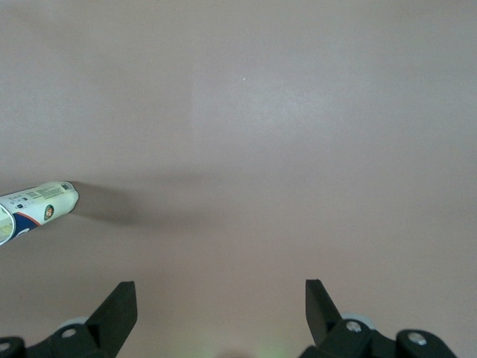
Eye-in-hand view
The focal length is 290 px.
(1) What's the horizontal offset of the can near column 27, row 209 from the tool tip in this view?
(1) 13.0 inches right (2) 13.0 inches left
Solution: 2
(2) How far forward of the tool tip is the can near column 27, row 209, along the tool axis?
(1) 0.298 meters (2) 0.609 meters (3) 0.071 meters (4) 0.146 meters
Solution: 1
